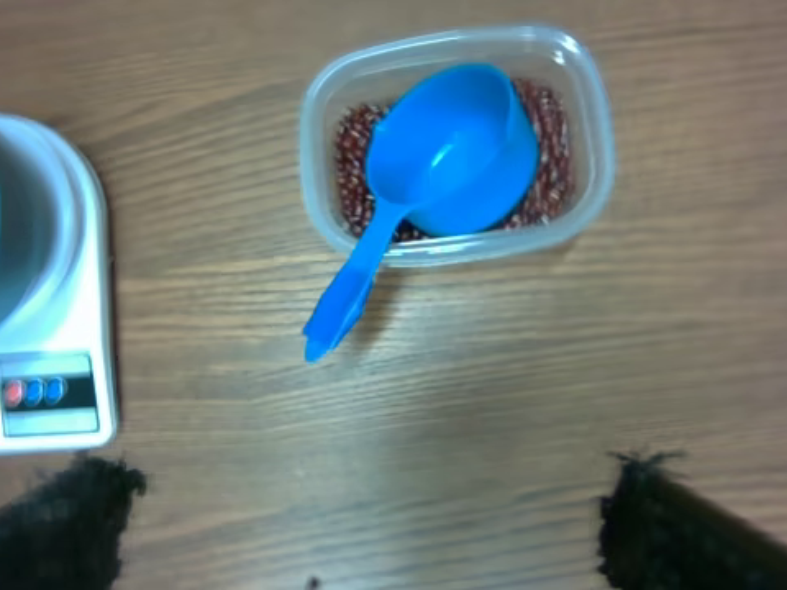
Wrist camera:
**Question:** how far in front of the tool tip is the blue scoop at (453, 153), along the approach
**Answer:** Looks like 250 mm.

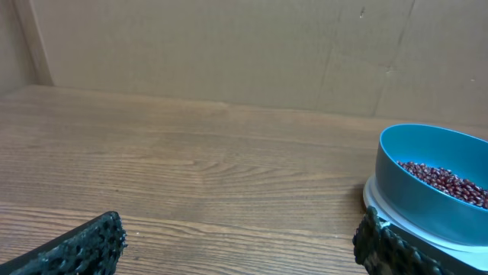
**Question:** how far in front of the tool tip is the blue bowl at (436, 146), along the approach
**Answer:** Looks like 235 mm.

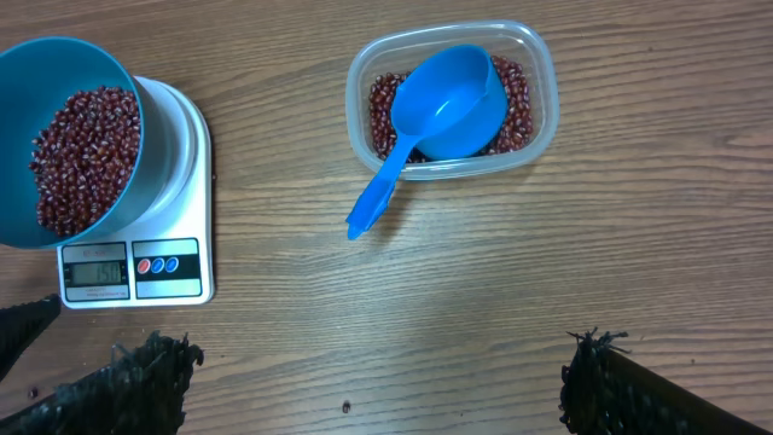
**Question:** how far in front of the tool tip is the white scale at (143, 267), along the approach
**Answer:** Looks like 242 mm.

